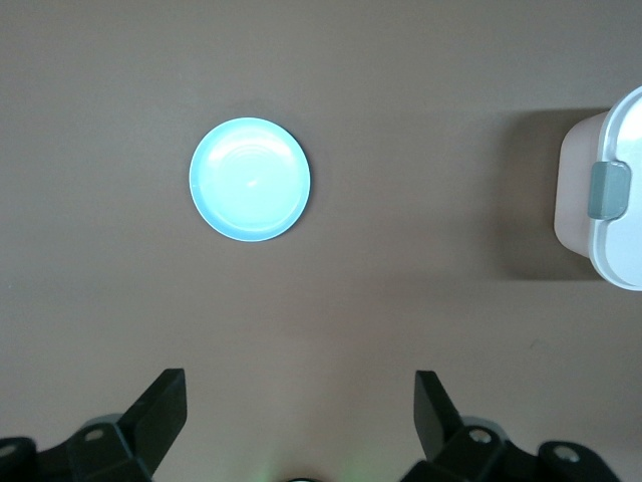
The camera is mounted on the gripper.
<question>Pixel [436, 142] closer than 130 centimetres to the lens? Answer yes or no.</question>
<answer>yes</answer>
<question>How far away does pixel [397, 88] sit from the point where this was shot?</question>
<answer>57.1 centimetres</answer>
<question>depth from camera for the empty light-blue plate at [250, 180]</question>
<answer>60.2 centimetres</answer>
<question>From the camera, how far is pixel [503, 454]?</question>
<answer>9.8 centimetres</answer>
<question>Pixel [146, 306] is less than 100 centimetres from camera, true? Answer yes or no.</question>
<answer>yes</answer>
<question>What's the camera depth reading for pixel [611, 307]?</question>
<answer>61.4 centimetres</answer>
